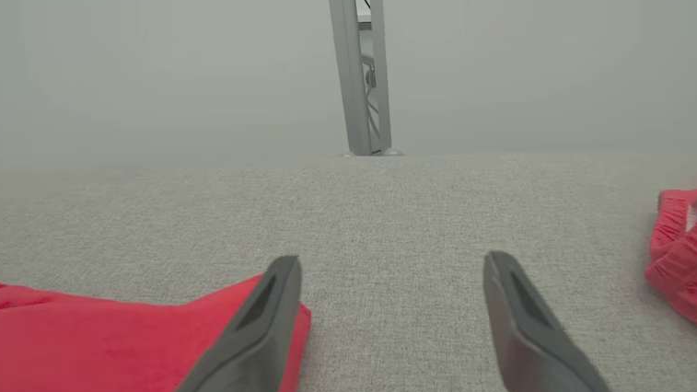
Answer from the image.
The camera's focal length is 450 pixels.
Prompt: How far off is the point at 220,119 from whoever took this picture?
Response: Around 76.4 cm.

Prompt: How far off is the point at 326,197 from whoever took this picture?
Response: Around 35.7 cm.

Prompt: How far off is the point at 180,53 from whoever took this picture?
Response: Around 72.0 cm.

